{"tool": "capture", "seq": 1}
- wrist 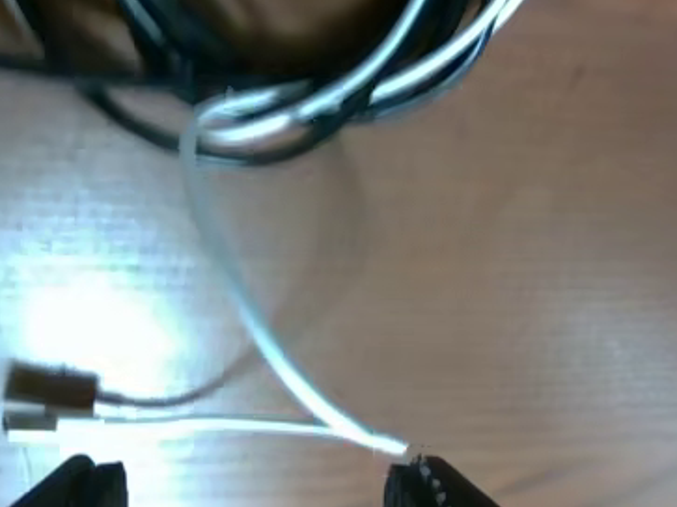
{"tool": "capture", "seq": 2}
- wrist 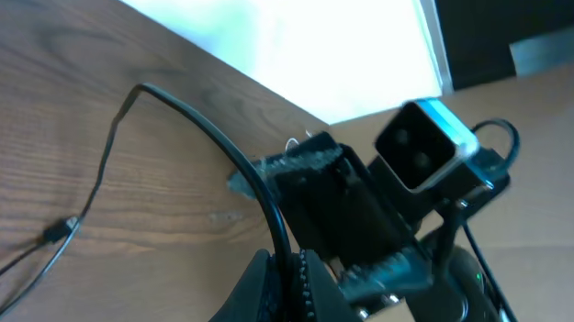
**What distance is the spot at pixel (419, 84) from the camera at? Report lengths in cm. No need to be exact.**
80

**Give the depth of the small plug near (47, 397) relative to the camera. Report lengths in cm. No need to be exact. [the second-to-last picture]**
16

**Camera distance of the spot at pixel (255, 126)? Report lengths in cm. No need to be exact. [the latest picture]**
66

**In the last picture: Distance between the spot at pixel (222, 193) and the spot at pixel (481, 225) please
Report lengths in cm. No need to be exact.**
65

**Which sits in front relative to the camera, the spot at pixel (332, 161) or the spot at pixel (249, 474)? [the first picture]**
spot at pixel (332, 161)

